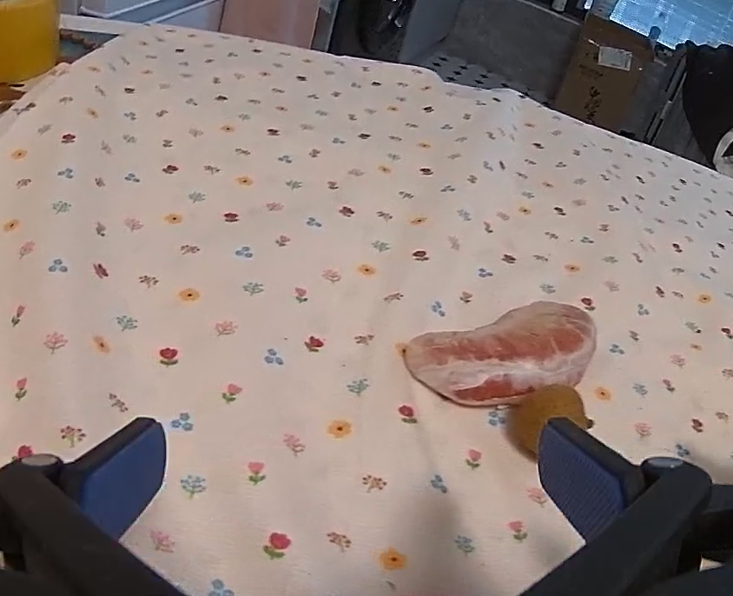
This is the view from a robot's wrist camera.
Question: Need the camera-distance difference: the spot at pixel x=447, y=24 minus the spot at pixel x=173, y=455.
Answer: around 237.6 cm

Question: Need the camera-distance difference: the spot at pixel x=692, y=76 minus the spot at pixel x=564, y=316.
Answer: around 81.1 cm

Question: how far away is the spot at pixel x=20, y=441 from the camera in this shot
Answer: around 17.4 cm

